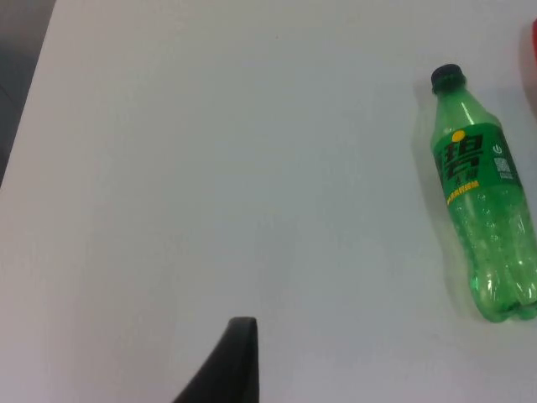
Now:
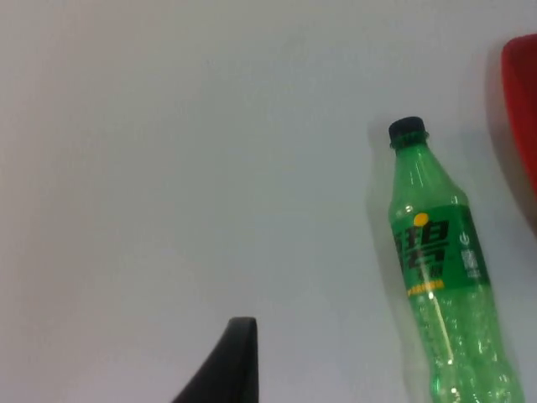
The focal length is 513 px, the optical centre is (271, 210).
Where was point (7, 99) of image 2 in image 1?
[116, 66]
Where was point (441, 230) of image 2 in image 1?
[476, 142]
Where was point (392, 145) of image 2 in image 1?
[434, 90]
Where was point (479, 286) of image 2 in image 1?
[511, 185]
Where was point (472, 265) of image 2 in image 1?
[505, 169]
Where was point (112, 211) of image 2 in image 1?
[193, 146]
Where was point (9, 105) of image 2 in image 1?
[117, 70]
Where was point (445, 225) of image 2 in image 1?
[479, 138]
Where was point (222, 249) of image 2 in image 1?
[283, 175]
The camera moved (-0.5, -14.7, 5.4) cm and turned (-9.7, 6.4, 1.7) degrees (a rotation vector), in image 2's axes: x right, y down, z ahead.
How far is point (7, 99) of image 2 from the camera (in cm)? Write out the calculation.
In image 1: (116, 66)
Lens distortion: small
Without the rotation = (116, 66) rotated by (9.7, -6.4, -1.7) degrees = (32, -36)
Disparity in y = -36 - 99 = -135 px
Pixels from centre = -36 - 210 = -246 px
Depth = (focal length * move down - pixels from centre * move ahead) / disparity = (513 * (-14.7) - (-246) * 5.4) / (-135) = (-7541.1 - (-1328.4)) / (-135) = -6212.7 / (-135) = 46.0 cm
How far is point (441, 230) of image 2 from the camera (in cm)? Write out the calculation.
In image 1: (476, 142)
Lens distortion: small
Without the rotation = (476, 142) rotated by (9.7, -6.4, -1.7) degrees = (415, 50)
Disparity in y = 50 - 230 = -180 px
Pixels from centre = 50 - 210 = -160 px
Depth = (focal length * move down - pixels from centre * move ahead) / disparity = (513 * (-14.7) - (-160) * 5.4) / (-180) = (-7541.1 - (-864)) / (-180) = -6677.1 / (-180) = 37.1 cm
